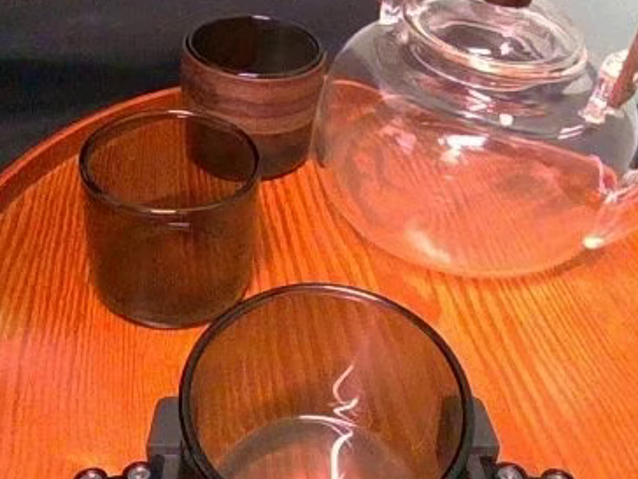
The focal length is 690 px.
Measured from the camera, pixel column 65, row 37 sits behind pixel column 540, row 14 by 16 cm.
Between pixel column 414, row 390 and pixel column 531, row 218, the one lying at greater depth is pixel column 531, row 218.
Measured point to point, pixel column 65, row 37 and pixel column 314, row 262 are 27 cm apart.
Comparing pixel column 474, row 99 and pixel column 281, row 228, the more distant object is pixel column 281, row 228.
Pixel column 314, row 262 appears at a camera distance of 31 cm.
